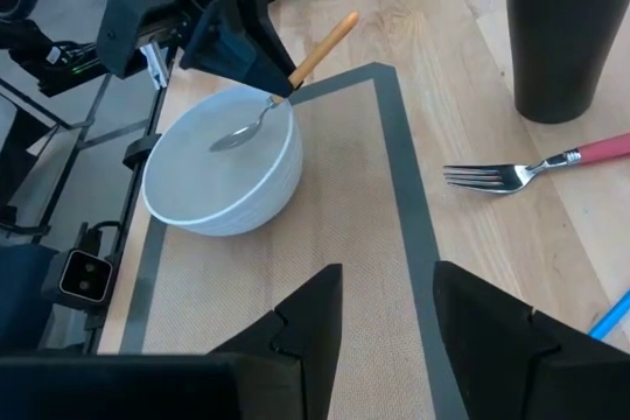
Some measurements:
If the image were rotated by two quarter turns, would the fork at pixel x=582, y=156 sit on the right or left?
left

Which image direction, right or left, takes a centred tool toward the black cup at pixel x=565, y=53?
right

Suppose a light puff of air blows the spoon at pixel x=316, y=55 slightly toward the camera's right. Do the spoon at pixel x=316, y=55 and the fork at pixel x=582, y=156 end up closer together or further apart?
closer together

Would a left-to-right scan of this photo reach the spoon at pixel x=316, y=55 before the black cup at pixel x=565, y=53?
yes

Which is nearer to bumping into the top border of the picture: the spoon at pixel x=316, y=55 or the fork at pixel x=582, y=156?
the spoon

